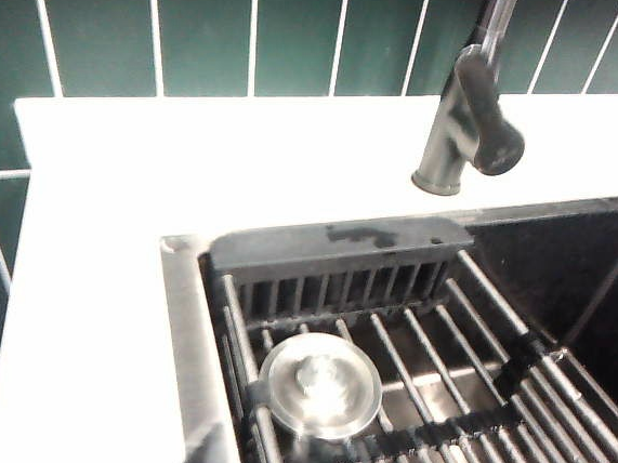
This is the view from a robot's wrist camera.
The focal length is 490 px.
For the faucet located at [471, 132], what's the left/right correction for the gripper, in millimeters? right: 129
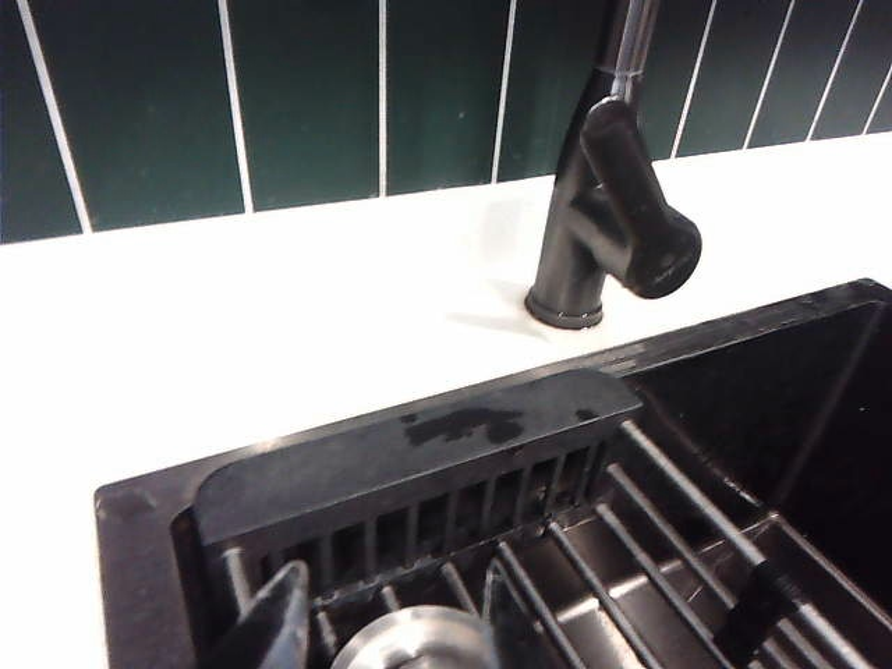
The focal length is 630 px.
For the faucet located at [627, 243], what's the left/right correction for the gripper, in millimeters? right: 84
